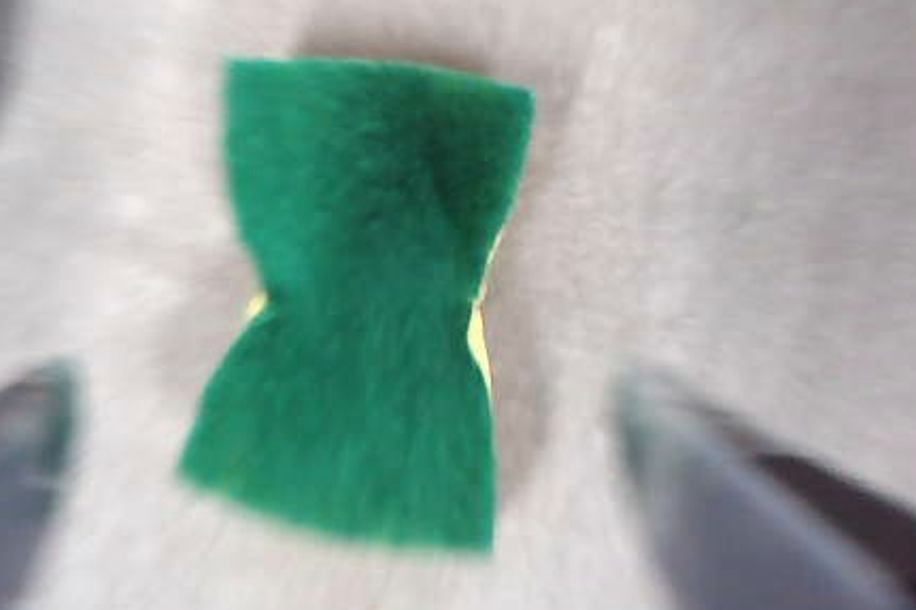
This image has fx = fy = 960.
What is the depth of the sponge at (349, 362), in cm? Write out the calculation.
Physical size ≈ 9.8 cm
Edge pixels: (333, 534), (378, 62)
Apparent size = √((378 − 333)² + (534 − 62)²) = 474 px
Distance = focal length × physical size / apparent size = 960 × 9.8 / 474 = 19.8 cm
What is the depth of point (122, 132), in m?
0.245
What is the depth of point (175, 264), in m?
0.239
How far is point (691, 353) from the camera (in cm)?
21.9
